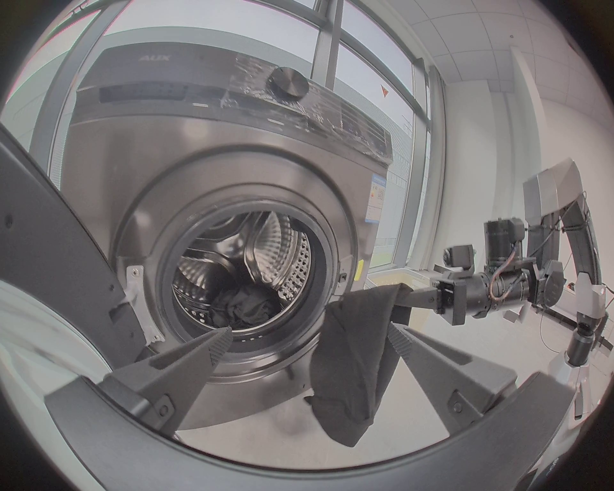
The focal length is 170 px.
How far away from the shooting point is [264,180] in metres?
0.222

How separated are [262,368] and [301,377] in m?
0.163

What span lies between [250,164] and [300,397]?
0.688 metres

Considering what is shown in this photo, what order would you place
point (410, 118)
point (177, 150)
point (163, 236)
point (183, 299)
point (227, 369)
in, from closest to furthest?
point (177, 150) → point (163, 236) → point (227, 369) → point (183, 299) → point (410, 118)

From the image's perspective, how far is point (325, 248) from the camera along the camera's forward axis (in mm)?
313

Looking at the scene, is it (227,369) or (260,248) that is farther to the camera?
(260,248)

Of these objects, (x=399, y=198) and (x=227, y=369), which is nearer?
(x=227, y=369)

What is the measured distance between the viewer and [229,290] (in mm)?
471

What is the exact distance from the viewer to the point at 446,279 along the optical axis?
158mm

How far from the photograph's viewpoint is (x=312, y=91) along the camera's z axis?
0.205 meters

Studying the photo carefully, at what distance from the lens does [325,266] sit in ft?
1.109

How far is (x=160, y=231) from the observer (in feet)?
0.538

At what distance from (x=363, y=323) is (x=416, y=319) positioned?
59.6 centimetres

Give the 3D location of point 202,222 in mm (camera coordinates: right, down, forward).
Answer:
(-130, -28, 186)

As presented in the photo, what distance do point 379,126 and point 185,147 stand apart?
0.381m

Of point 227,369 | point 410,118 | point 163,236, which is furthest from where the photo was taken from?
point 410,118

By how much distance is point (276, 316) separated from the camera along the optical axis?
405 millimetres

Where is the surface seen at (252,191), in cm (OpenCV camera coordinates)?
(-7.4, -7.3, 21.8)

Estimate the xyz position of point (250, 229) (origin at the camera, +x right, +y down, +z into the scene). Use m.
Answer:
(-0.174, -0.046, 0.505)

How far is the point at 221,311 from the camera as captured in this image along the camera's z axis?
387 millimetres

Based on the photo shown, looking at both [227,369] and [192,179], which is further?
[227,369]

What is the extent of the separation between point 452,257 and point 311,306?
293 mm

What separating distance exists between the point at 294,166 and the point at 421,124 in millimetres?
2323
